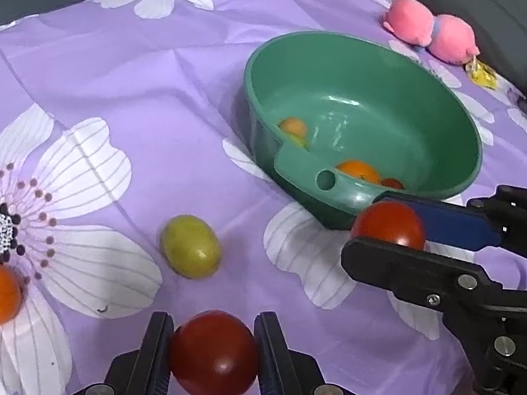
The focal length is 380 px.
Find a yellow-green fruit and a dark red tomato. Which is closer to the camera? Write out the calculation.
Yellow-green fruit: at (191, 245), depth ≈ 23.3 cm
Dark red tomato: at (213, 360), depth ≈ 10.0 cm
Compare the depths: 10.0 < 23.3
Closer: dark red tomato
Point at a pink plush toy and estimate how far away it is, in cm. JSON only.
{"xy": [426, 24], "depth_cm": 50.0}
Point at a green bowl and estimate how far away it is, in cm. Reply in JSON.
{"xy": [342, 41], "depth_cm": 32.2}
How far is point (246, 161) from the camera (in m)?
0.274
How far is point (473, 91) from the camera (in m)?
0.504
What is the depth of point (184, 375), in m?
0.102
